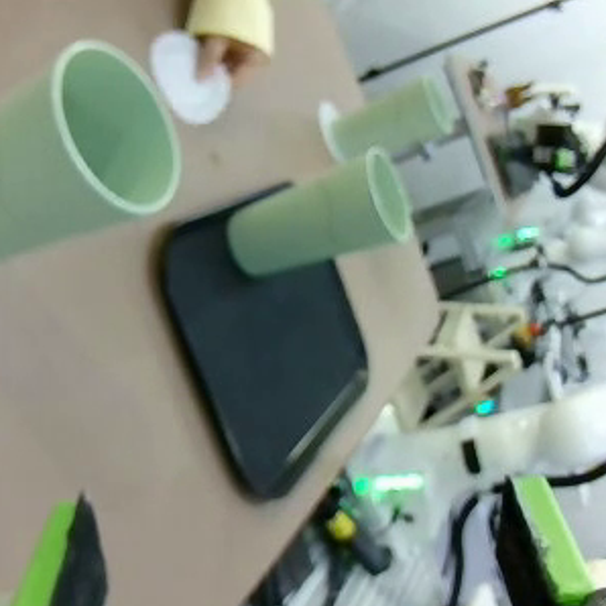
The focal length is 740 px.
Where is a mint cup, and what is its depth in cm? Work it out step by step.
Pixel: (108, 135)
Edges: (4, 98), (47, 242)
Size in the image = sqrt((47 - 4)**2 + (242 - 98)**2) = 150 px
Real size ~ 7.4 cm
Distance from the camera = focal length * real size / size in the image = 740 * 7.4 / 150 = 36.5 cm
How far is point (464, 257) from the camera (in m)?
2.475
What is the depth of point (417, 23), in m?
3.091
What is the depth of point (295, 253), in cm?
67.7
